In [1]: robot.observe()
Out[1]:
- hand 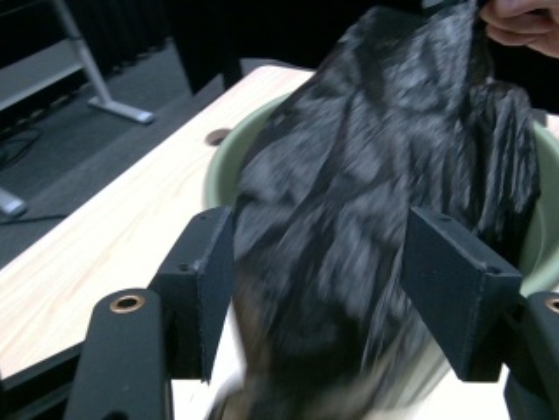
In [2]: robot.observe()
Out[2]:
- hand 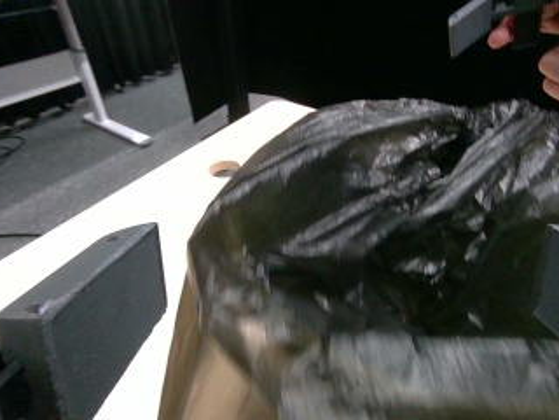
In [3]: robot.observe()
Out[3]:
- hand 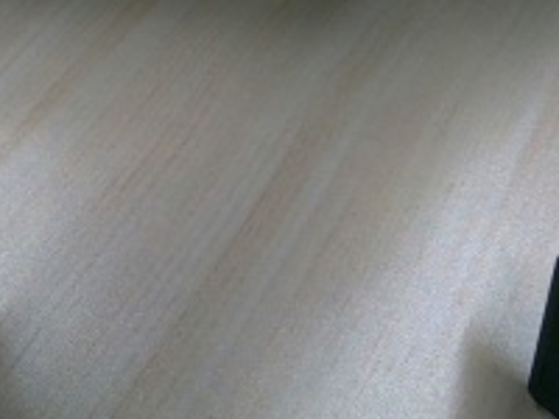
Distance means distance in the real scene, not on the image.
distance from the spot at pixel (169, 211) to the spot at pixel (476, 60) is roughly 7.5 cm
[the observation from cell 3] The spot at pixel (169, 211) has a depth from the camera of 11.0 cm.
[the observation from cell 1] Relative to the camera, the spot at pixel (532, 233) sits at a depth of 22.4 cm.
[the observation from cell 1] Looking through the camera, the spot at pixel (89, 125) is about 204.7 cm away.
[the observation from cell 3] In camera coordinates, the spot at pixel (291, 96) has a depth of 12.7 cm.
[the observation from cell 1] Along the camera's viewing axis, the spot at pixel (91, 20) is 222.5 cm out.
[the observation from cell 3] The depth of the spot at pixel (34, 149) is 11.2 cm.
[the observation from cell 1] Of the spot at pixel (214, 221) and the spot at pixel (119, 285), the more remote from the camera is the spot at pixel (119, 285).
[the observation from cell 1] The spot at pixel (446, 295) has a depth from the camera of 8.4 cm.
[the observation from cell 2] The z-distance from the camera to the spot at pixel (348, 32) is 134.3 cm.
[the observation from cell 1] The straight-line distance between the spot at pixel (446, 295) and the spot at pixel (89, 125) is 227.8 cm.
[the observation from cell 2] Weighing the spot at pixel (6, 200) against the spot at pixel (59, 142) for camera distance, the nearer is the spot at pixel (6, 200).
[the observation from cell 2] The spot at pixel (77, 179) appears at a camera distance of 174.4 cm.
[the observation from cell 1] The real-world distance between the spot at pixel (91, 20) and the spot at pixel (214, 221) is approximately 263.7 cm.
